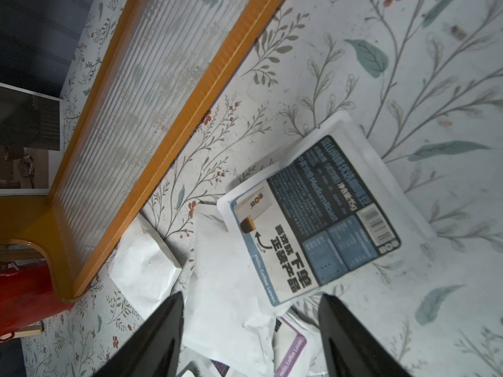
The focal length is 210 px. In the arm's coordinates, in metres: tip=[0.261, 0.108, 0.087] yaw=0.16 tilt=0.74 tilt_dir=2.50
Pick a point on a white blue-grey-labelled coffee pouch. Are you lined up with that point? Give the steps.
White blue-grey-labelled coffee pouch: pixel (317, 213)
Spot straight below the gripper: (301, 268)
Gap right in the image ≈ 0.011 m
Gap up in the image ≈ 0.036 m
Image right, in the arm's axes = (cos(yaw), sin(yaw)) = (cos(0.16), sin(0.16)) = (0.987, 0.159)
Image up, in the arm's axes = (-sin(yaw), cos(yaw)) = (-0.159, 0.987)
Move = gap right × image right + gap up × image up = 0.011 × (0.987, 0.159) + 0.036 × (-0.159, 0.987) = (0.005, 0.037) m
Target = tip + move = (0.261, 0.108) + (0.005, 0.037) = (0.266, 0.145) m
Distance to move = √(0.005² + 0.037²) = 0.037 m
Lined up (within 0.02 m)? 0.037 ≥ 0.02, so no
